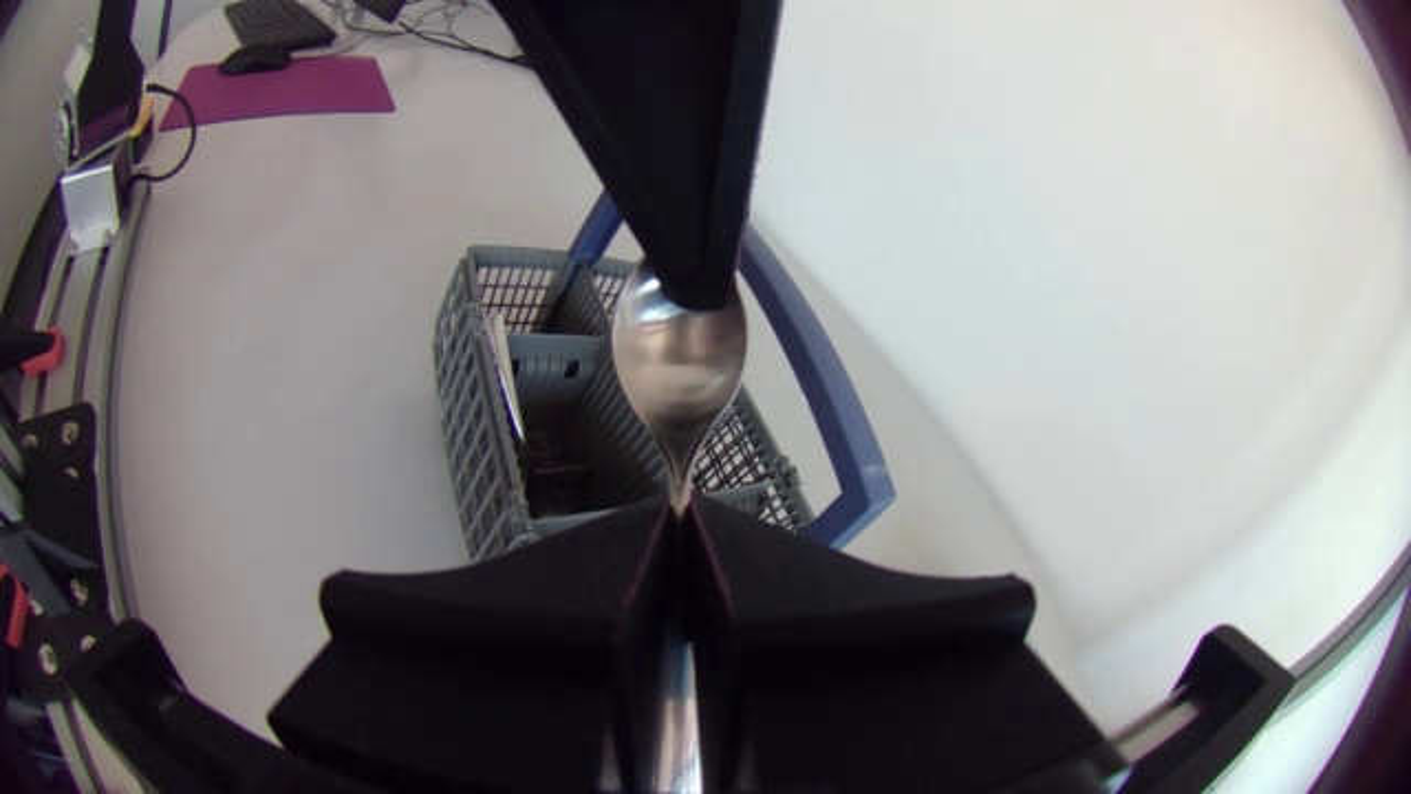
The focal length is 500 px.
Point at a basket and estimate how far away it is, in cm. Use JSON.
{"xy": [497, 376], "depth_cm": 22.6}
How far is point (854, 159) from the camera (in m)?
0.721
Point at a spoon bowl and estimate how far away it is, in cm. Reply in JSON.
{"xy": [680, 365], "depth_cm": 10.1}
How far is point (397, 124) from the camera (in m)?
0.514
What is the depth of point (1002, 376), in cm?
63.2
